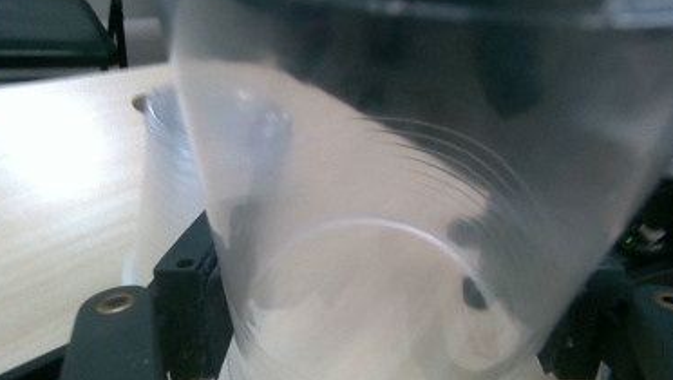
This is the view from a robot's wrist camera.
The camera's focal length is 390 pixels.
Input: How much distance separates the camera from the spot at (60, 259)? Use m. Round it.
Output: Approximately 0.27 m.
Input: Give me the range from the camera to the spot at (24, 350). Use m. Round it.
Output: Approximately 0.22 m.
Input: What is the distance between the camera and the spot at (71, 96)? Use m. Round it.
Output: Approximately 0.41 m.
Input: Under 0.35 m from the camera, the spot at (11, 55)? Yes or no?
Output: No.
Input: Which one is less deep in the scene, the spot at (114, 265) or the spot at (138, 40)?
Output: The spot at (114, 265).
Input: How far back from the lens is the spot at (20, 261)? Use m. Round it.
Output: Approximately 0.26 m.
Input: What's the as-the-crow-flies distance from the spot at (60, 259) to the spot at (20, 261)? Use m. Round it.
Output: Approximately 0.02 m.
